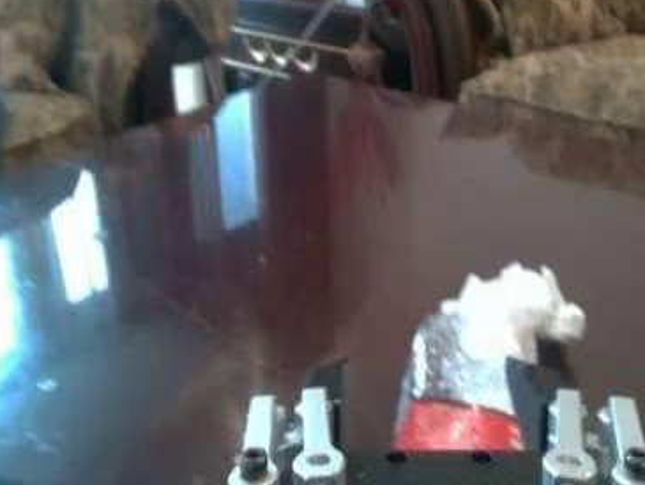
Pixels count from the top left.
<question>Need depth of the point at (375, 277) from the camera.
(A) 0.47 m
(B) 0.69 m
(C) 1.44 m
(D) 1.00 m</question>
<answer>(A)</answer>
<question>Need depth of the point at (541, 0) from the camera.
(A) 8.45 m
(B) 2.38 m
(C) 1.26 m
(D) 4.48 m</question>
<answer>(C)</answer>
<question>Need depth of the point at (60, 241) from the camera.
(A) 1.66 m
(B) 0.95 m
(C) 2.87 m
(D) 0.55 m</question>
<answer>(D)</answer>
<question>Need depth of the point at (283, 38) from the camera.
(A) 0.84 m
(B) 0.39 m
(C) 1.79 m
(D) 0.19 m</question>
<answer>(C)</answer>
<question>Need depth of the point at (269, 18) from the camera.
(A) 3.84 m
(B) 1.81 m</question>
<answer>(B)</answer>
